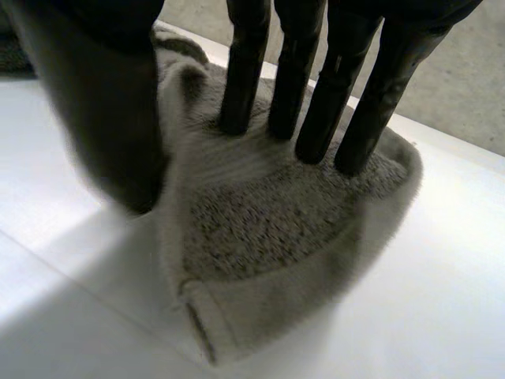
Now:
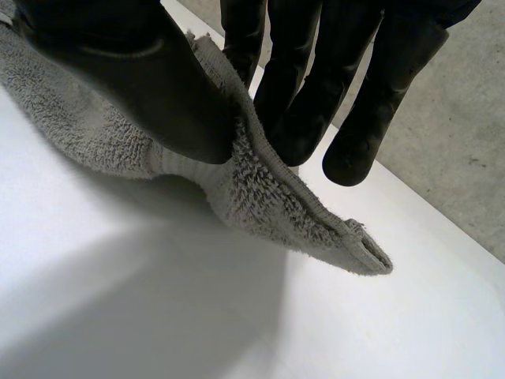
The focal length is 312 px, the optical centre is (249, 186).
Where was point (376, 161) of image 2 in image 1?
[416, 123]
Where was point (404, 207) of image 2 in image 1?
[490, 168]
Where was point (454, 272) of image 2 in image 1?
out of view
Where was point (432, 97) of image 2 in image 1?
[470, 25]
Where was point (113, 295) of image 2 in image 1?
out of view
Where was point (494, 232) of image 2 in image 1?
out of view
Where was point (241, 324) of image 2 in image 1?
out of view
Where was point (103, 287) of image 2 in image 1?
out of view
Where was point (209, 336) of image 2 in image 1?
out of view
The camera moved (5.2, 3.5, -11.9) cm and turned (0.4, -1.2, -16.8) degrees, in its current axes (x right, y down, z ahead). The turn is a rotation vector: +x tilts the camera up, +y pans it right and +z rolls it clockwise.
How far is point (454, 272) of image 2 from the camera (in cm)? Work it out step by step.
Match in image 1: out of view, so can't triangulate
Depth by eye ≈ 38.6 cm
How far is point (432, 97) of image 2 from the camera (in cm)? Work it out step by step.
Match in image 1: (470, 25)
Lens distortion: small
Without the rotation = (470, 25) rotated by (-0.4, 1.2, 16.8) degrees = (517, 98)
Parallax in x = 517 − 432 = 85 px
Pixels from centre = 517 − 249 = 268 px
Depth = (focal length × move right − pixels from centre × move ahead) / parallax = (312 × 5.2 − 268 × (-11.9)) / 85 = (1622.4 − (-3189.2)) / 85 = 4811.6 / 85 = 56.6 cm
